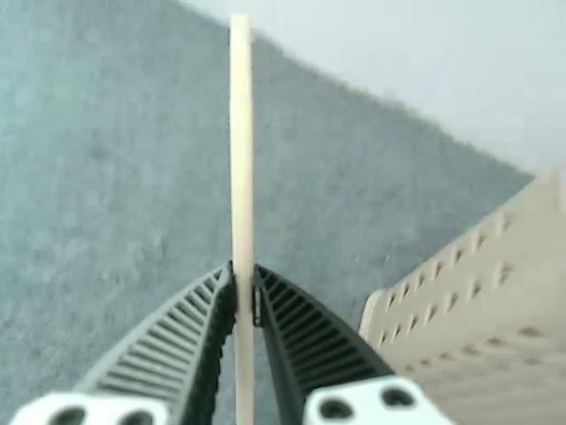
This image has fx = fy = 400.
the spot at pixel x=145, y=189 depth (centimetres): 28.4
farther object (the spot at pixel x=453, y=315 | the spot at pixel x=225, y=315): spot at pixel x=453, y=315
greater camera distance (the spot at pixel x=214, y=290, the spot at pixel x=167, y=23): spot at pixel x=167, y=23
